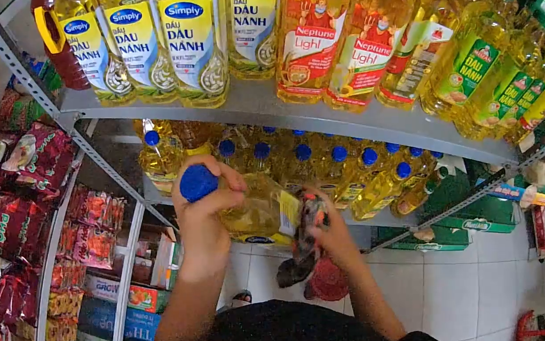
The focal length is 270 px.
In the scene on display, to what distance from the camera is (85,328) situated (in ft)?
2.642

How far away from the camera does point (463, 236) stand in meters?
1.219

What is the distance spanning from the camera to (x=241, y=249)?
51.14 inches

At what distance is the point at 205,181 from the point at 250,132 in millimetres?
410

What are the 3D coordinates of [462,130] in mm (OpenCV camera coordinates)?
(350, -81, 410)

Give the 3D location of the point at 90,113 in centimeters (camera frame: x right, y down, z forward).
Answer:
(-31.3, -10.6, 39.1)

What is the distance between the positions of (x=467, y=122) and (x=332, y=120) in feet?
0.862

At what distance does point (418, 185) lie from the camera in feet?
2.351

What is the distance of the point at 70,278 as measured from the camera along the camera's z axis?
2.097 ft

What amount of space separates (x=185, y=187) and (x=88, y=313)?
1075 millimetres

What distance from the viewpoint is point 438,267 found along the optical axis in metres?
1.260

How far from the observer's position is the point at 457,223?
46.30 inches

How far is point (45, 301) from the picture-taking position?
0.374 metres

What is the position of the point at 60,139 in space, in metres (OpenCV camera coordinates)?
(-0.414, -0.071, 0.415)

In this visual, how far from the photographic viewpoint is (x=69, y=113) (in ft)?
1.252
